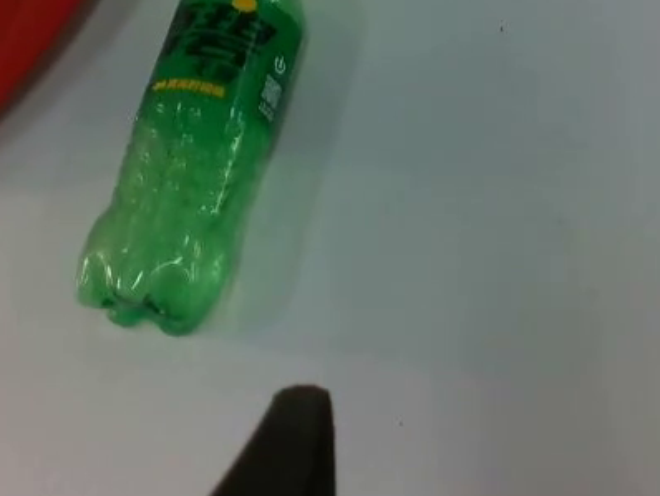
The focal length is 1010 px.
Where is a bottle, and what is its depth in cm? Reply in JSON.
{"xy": [163, 248], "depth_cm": 42.3}
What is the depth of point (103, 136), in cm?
50.7
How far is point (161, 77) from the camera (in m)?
0.454
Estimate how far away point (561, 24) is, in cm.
52.0
